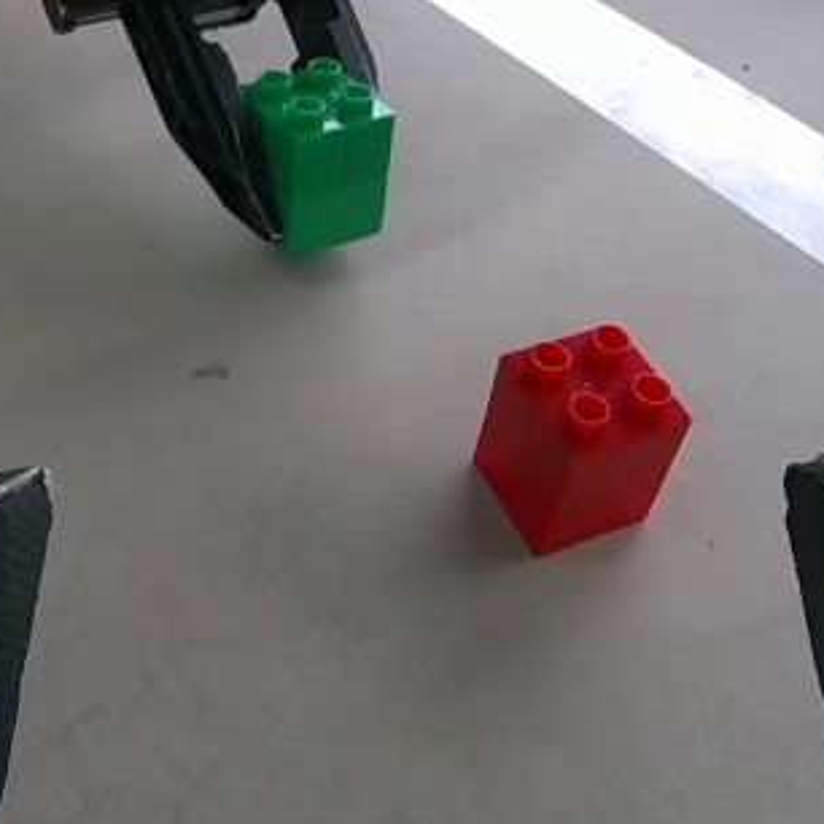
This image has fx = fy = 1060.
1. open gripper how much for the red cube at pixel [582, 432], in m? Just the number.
0.047
